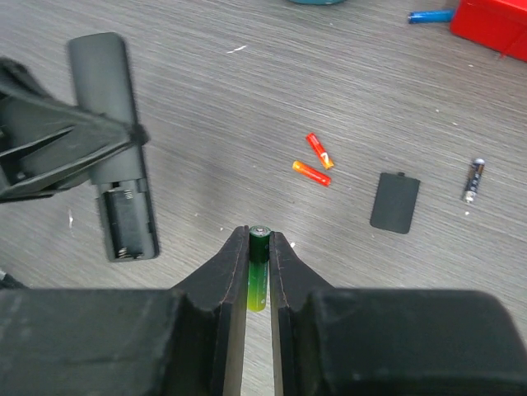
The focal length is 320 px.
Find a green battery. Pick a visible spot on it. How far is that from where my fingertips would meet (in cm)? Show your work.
Where the fingertips would meet: at (258, 236), depth ≈ 14.9 cm
Green battery: at (258, 233), depth ≈ 13.5 cm
Forward = object depth - fingertip depth = 13.5 - 14.9 = -1.4 cm
Right of the fingertips ≈ 0.0 cm
Down from the fingertips ≈ -0.3 cm
Distance = sqrt(forward^2 + right^2 + down^2) = sqrt((-1.4)^2 + 0.0^2 + (-0.3)^2) = 1.4 cm
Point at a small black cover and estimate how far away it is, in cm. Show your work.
Pixel: (398, 190)
Edge pixels: (388, 230), (401, 172)
Size in the image = sqrt((401 - 388)^2 + (230 - 172)^2) = 59 px
Physical size ≈ 5.9 cm
Distance from the camera = focal length * physical size / size in the image = 320 * 5.9 / 59 = 32.0 cm
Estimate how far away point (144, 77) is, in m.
0.403
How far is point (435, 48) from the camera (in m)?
0.336
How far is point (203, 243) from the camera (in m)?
0.358
